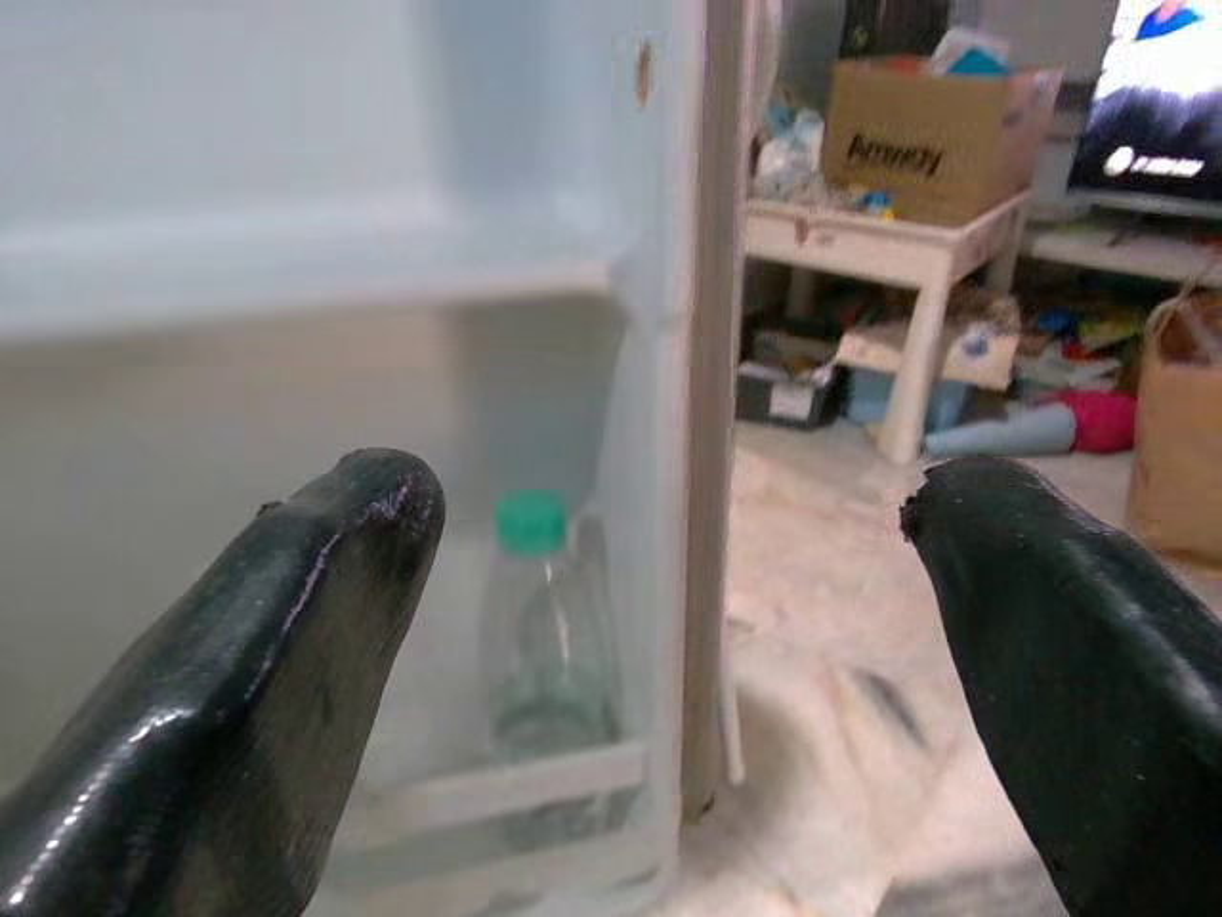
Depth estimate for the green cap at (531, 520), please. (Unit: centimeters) 33.6 centimeters from the camera.
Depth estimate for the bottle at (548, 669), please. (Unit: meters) Maybe 0.369 meters.
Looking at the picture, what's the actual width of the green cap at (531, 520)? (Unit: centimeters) My estimate is 3.1 centimeters.
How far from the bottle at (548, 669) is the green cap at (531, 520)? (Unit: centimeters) roughly 8.1 centimeters
